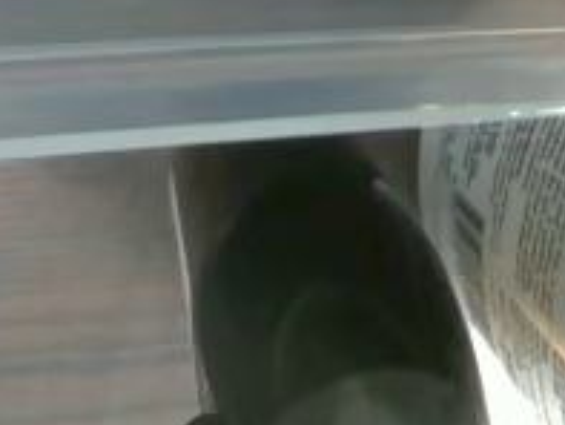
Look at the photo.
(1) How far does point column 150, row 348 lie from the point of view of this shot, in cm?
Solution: around 19.2 cm
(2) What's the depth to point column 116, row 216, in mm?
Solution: around 180 mm
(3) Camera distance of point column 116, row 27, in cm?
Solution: around 16.1 cm
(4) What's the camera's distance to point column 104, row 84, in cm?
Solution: around 7.1 cm
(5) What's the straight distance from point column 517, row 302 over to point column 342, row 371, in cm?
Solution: around 4.2 cm
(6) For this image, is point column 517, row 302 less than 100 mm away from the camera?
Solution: no
